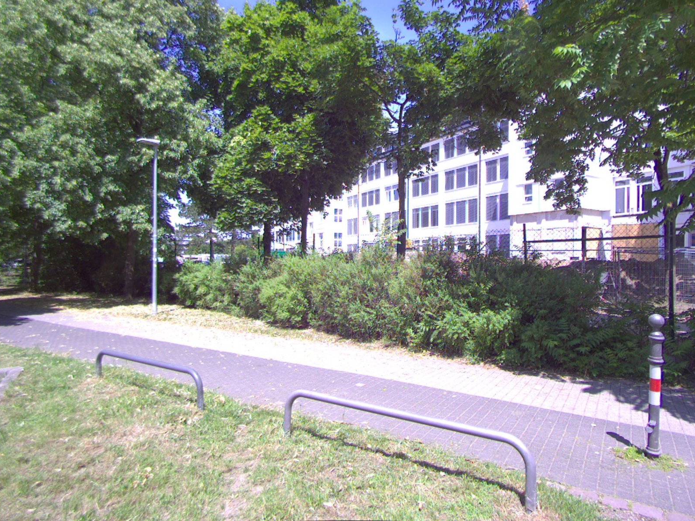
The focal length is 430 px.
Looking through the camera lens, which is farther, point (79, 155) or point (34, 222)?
point (34, 222)

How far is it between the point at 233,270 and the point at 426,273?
5.93 metres

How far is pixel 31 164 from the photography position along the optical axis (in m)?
12.2

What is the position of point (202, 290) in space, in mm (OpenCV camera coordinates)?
(-4316, 860, 12752)

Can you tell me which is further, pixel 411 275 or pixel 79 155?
pixel 79 155

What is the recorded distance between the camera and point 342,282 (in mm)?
8446

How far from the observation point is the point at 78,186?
12.3m

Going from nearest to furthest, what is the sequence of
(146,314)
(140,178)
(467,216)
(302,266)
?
1. (302,266)
2. (146,314)
3. (140,178)
4. (467,216)

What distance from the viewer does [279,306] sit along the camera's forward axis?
941 centimetres

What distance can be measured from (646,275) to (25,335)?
832 inches

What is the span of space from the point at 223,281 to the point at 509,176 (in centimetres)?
3574

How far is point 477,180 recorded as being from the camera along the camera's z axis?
4902 centimetres

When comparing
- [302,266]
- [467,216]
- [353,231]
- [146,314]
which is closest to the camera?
[302,266]

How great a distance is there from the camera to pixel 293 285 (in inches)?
369

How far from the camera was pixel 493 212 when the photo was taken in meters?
47.2

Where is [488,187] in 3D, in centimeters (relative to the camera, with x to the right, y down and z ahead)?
(1577, -787, 4775)

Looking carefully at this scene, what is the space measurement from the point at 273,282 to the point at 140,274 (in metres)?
9.75

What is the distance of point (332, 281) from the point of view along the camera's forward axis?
9.09m

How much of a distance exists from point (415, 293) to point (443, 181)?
4880 cm

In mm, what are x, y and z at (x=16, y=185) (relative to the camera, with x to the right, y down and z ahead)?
(-11085, -2422, 14482)

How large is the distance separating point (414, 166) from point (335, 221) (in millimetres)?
66008

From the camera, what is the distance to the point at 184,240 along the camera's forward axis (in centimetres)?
7058

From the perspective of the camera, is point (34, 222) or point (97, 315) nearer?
point (97, 315)
